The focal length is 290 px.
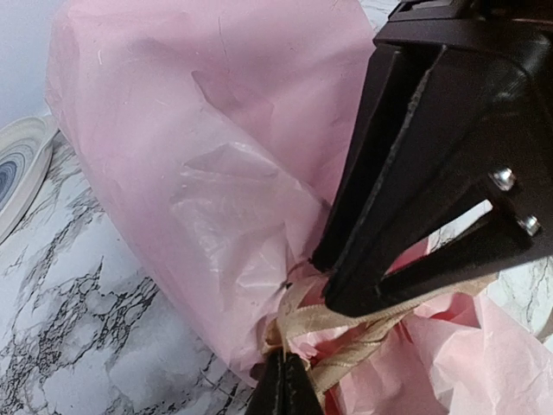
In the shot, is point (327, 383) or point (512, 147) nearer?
point (512, 147)

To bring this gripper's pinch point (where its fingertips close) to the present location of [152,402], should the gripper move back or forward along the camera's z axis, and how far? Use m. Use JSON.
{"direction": "forward", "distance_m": 0.027}

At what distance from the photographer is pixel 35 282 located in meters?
0.158

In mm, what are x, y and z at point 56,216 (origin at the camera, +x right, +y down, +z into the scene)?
(-183, 2, 189)

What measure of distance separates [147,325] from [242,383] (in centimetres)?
6.2

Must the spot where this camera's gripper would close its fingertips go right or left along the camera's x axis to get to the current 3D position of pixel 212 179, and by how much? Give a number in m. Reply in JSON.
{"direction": "left", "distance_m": 0.024}

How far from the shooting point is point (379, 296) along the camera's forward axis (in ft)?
0.265

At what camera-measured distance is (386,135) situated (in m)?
0.079

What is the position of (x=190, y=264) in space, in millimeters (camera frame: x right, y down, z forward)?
(-30, 16, 90)

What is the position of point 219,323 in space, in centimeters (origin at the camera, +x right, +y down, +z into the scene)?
(-2.1, 3.7, 9.2)

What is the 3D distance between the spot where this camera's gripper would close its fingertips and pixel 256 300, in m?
0.026

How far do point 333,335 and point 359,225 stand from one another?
0.047 metres

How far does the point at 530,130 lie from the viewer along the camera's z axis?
0.116ft

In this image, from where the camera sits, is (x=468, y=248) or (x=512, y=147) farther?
(x=468, y=248)

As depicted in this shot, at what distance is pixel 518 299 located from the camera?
13.4cm

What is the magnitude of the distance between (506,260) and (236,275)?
0.080 metres

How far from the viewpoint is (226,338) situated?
0.301ft

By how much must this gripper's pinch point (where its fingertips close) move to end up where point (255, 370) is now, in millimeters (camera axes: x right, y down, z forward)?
(-10, 2, 0)

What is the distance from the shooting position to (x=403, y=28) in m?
0.069

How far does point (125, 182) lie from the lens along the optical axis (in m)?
0.101

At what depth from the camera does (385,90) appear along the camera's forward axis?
7.3 centimetres

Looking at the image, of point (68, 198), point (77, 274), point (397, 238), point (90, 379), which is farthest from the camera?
point (68, 198)

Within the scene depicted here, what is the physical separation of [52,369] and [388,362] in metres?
0.191

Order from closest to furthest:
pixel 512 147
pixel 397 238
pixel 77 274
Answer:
pixel 512 147, pixel 397 238, pixel 77 274

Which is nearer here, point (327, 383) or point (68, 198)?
point (327, 383)

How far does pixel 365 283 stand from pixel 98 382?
15.7 centimetres
